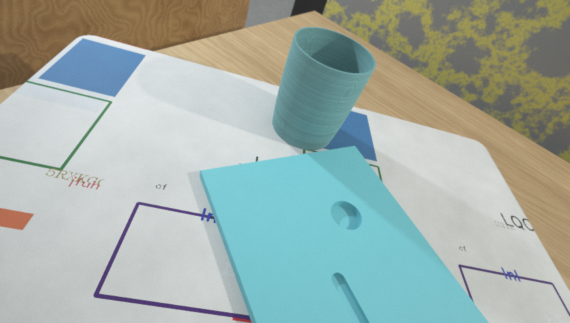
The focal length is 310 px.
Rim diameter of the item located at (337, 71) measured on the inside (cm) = 8.2
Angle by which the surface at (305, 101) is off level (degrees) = 88
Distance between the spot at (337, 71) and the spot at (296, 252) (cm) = 15.9
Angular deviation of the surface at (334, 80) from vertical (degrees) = 0
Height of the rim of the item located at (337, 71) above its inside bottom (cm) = 10.2
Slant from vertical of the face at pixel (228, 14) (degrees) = 0
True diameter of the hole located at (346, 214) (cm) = 3.2
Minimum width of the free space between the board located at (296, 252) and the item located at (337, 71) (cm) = 0.8
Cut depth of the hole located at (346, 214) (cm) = 0.8
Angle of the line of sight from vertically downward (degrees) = 46
